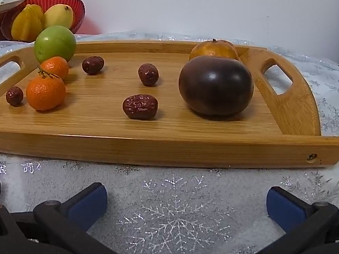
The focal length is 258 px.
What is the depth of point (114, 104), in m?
0.23
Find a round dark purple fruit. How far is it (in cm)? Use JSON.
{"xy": [216, 86], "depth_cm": 19.6}
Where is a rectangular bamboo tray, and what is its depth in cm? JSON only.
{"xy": [129, 145], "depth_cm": 16.2}
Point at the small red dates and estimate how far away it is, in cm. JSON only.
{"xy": [140, 107], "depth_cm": 20.3}
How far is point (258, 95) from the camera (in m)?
0.26
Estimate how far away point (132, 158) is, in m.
0.17
